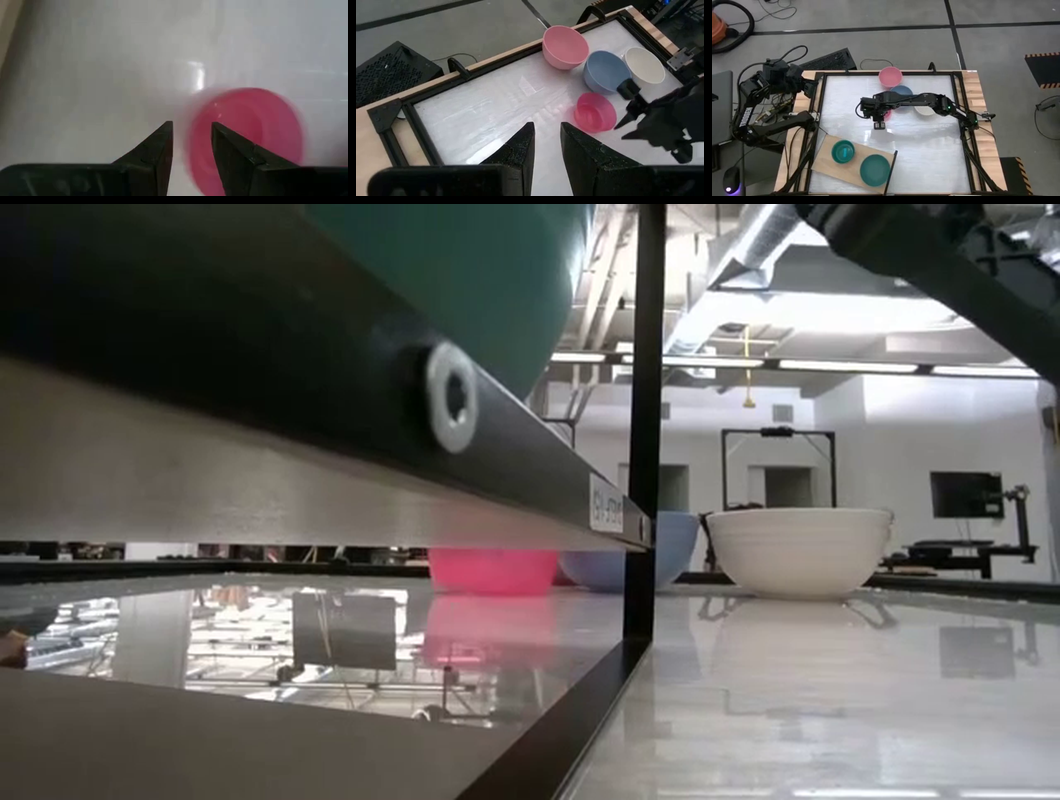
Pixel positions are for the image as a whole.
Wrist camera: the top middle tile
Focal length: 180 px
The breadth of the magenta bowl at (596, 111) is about 129 millimeters.
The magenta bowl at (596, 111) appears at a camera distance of 541 millimeters.
